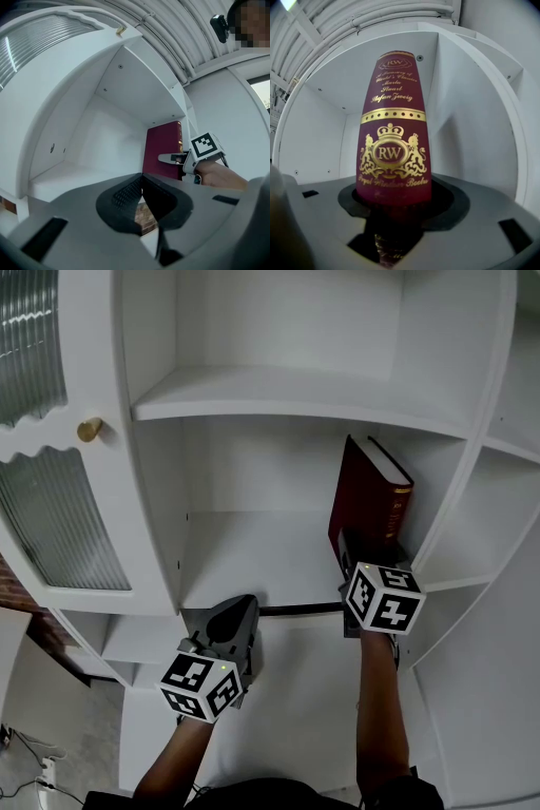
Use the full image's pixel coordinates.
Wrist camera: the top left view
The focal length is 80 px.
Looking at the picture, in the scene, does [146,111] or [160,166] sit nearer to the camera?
[160,166]

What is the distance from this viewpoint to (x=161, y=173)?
9.96 inches

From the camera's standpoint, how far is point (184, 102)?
0.392m

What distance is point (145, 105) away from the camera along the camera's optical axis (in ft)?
1.148

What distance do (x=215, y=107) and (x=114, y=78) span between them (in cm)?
112.0

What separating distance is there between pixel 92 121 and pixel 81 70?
25.7cm

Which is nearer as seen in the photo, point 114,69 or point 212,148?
point 212,148

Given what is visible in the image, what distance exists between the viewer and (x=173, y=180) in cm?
7.7

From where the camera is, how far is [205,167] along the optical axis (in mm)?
138

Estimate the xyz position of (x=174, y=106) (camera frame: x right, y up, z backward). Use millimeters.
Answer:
(171, 128, -313)

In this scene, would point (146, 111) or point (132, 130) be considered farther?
point (132, 130)

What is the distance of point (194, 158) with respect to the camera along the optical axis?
15.1 cm

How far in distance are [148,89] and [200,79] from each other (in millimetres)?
1463

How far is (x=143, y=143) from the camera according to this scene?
0.450 meters

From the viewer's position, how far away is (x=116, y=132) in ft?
1.191

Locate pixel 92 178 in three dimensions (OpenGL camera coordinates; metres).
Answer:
(-0.164, -0.165, -0.263)

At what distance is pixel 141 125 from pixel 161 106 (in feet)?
0.564
